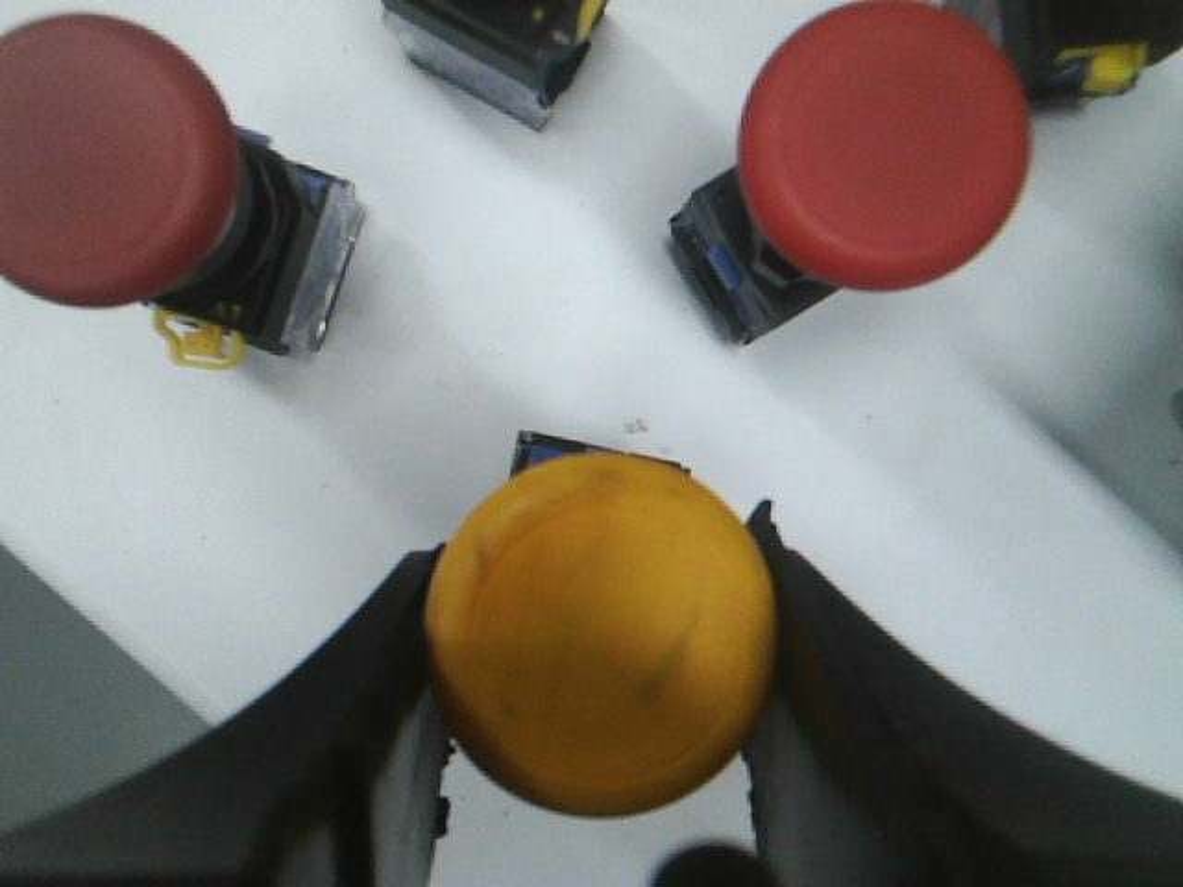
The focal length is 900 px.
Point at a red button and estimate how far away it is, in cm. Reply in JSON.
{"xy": [884, 133], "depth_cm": 11.9}
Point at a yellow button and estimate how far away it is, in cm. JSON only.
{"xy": [601, 610], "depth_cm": 9.8}
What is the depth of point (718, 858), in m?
0.194
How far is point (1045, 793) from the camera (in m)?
0.065
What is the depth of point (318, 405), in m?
0.193
